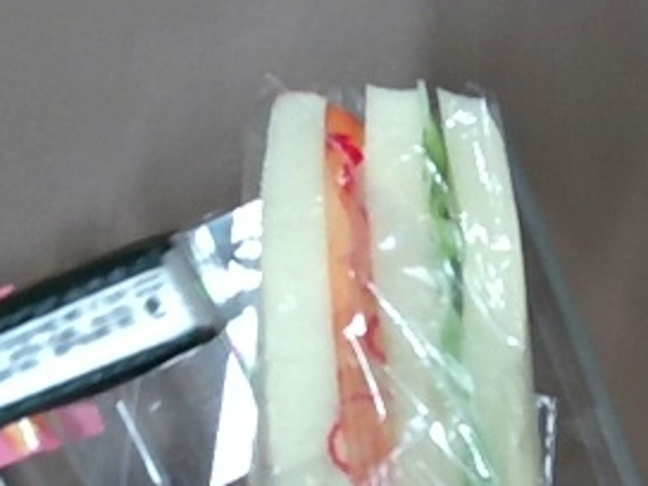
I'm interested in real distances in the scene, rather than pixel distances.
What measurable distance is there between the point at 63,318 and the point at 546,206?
195mm

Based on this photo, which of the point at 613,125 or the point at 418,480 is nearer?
the point at 418,480

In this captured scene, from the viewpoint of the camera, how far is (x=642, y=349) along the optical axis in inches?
14.02

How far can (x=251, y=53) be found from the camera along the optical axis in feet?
1.187

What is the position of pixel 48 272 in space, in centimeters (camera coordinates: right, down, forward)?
(-10.7, 1.3, 38.5)

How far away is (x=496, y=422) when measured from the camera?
14.6 centimetres

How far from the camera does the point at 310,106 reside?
0.181 metres

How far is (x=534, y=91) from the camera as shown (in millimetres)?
349

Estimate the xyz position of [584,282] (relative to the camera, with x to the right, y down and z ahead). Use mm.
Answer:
(104, 15, 356)

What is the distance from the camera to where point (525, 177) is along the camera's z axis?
353mm

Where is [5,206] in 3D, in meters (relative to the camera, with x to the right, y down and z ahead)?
(-0.122, -0.013, 0.383)

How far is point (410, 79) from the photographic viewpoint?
35.5 cm

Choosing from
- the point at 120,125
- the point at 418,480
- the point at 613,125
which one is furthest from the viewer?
the point at 120,125

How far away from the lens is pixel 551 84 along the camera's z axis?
0.348 meters

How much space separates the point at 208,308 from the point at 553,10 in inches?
7.48

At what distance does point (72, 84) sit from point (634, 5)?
0.699ft

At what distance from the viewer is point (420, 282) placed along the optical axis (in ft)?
0.521

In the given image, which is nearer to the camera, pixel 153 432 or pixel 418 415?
pixel 418 415

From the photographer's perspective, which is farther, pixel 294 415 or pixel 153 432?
pixel 153 432

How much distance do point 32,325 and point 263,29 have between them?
16.7cm

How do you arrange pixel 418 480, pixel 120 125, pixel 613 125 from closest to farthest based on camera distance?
1. pixel 418 480
2. pixel 613 125
3. pixel 120 125

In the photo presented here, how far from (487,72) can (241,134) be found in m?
0.096

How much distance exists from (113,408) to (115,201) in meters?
0.084
